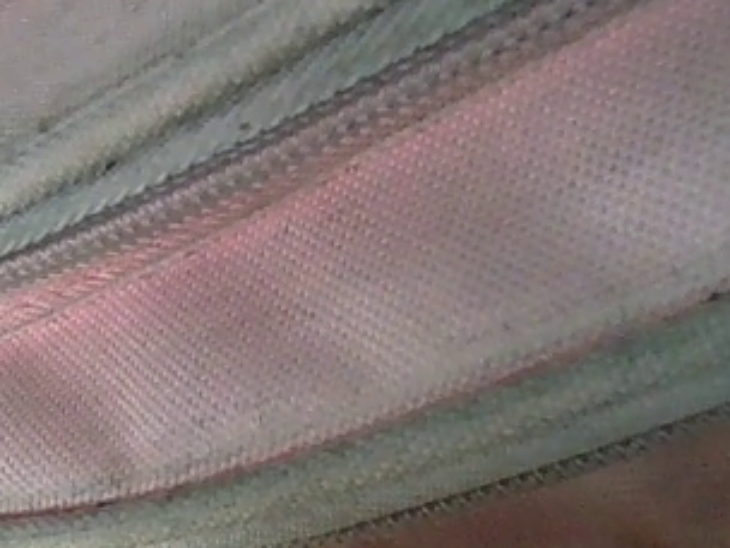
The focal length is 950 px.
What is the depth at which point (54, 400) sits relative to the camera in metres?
0.090

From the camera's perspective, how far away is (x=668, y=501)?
3.46 inches

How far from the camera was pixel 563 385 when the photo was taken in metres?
0.077

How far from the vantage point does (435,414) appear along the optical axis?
0.260ft

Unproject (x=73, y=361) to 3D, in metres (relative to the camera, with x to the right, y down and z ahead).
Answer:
(-0.028, 0.009, 0.089)

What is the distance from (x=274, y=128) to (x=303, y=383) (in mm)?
22

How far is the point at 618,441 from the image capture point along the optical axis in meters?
0.077

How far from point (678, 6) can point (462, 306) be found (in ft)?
0.091

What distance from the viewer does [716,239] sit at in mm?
75

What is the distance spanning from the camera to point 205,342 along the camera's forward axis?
0.086m

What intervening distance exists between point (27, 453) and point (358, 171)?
0.140ft

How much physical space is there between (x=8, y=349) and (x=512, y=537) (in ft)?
0.175

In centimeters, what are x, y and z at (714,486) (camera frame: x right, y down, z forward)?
(3.0, 1.9, 8.6)

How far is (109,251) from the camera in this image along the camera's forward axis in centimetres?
8.4

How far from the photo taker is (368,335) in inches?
3.23

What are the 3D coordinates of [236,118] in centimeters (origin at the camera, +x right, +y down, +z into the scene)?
(-1.1, -1.3, 8.1)

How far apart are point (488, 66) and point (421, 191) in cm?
1.1
